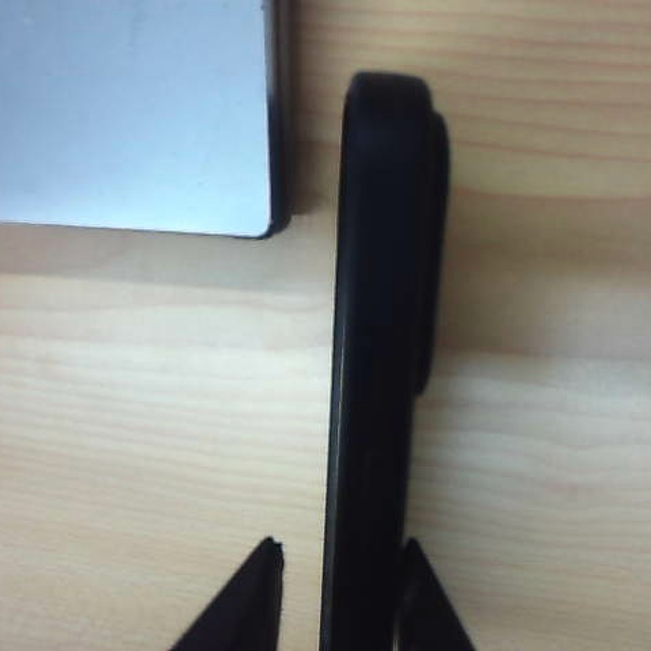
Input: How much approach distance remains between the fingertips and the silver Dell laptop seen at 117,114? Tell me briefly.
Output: The silver Dell laptop seen at 117,114: 0.075 m.
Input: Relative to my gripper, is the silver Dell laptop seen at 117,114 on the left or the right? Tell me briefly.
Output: For the silver Dell laptop seen at 117,114, it's left.
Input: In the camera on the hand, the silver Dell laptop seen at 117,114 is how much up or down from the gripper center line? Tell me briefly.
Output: A correction of 0.050 m up.
